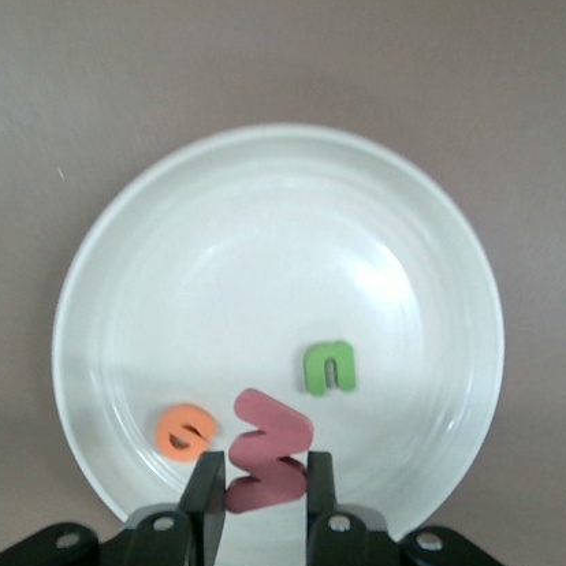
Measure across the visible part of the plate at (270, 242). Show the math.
True size ≈ 19.6 cm
Edge pixels: (56, 311), (502, 340)
Size in pixels = sqrt((502 - 56)^2 + (340 - 311)^2) = 447 px
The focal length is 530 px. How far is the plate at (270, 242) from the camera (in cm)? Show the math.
Distance = focal length * true size / size in pixels = 530 * 19.6 / 447 = 23.2 cm
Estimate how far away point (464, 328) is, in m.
0.253
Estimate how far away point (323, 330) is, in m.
0.251
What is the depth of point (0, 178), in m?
0.228
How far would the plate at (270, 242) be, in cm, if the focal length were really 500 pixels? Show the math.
Distance = focal length * true size / size in pixels = 500 * 19.6 / 447 = 21.9 cm
